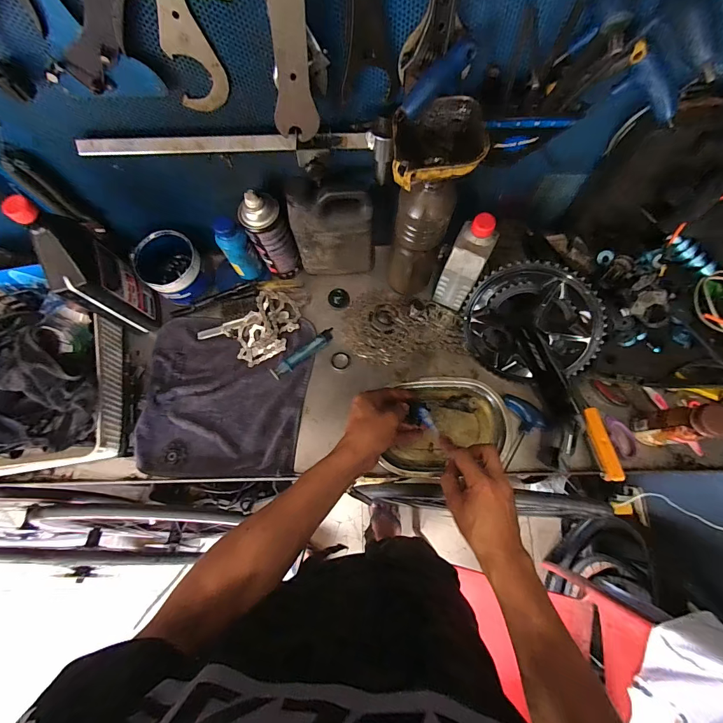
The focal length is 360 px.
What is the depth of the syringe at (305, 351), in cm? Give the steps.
Endpoints: (273, 376), (332, 332)
True size: about 12.8 cm
Apparent size = sqrt((332 - 273)^2 + (376 - 332)^2) = 74 px
Depth = focal length * true size / apparent size = 360 * 12.8 / 74 = 62.3 cm
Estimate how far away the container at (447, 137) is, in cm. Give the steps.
Endpoints: (393, 143), (490, 143)
True size: about 10.6 cm
Apparent size = 490 - 393 = 97 px
Depth = focal length * true size / apparent size = 360 * 10.6 / 97 = 39.3 cm
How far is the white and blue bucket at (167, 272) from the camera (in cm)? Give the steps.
Endpoints: (174, 230), (174, 303)
True size: about 13.2 cm
Apparent size = 303 - 230 = 73 px
Depth = focal length * true size / apparent size = 360 * 13.2 / 73 = 65.1 cm
